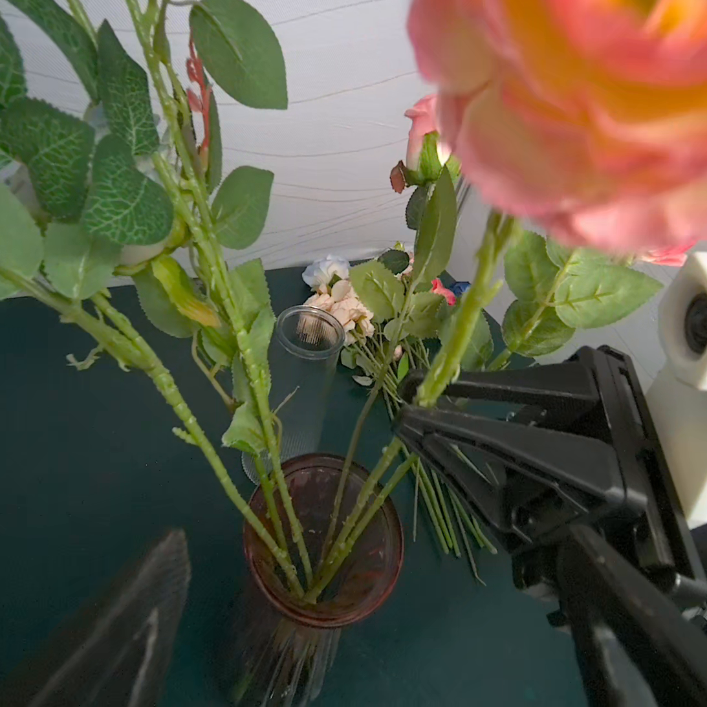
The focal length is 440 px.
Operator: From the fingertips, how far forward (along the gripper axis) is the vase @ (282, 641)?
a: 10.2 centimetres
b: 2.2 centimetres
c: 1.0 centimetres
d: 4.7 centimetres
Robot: a: 10.2 centimetres
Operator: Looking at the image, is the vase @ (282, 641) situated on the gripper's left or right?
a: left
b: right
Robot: a: left
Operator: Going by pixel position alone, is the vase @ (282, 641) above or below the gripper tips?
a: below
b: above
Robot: a: below
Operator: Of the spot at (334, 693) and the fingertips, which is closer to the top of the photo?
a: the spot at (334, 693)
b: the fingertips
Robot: b: the fingertips
